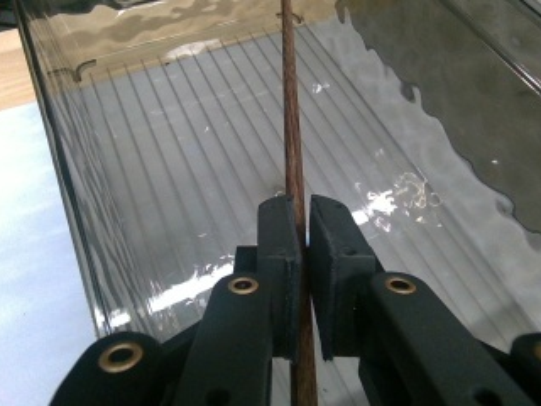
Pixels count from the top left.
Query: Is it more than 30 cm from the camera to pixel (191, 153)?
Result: no
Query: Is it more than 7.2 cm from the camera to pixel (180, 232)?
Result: yes
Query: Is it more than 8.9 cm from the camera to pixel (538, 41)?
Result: yes
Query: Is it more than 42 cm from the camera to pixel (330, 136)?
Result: no
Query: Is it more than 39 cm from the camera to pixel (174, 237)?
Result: no
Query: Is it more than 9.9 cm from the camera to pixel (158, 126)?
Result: yes
